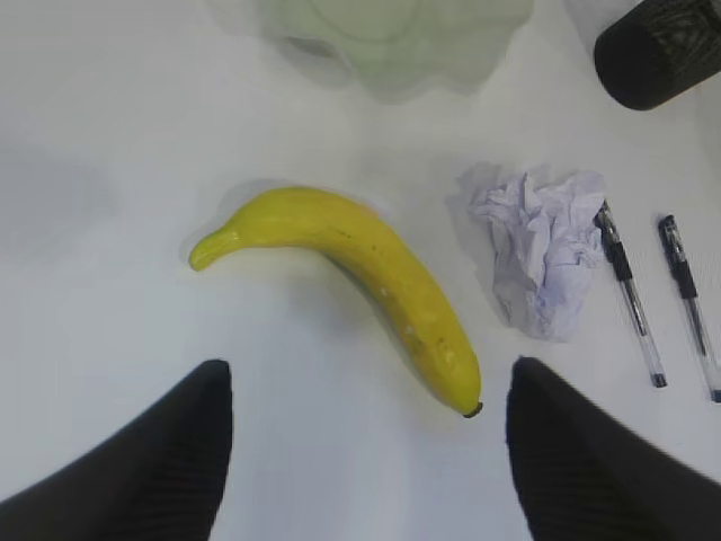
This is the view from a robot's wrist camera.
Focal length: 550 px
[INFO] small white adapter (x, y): no small white adapter visible
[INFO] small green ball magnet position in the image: not visible
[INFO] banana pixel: (372, 276)
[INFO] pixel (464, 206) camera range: 39cm
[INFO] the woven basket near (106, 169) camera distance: woven basket not visible
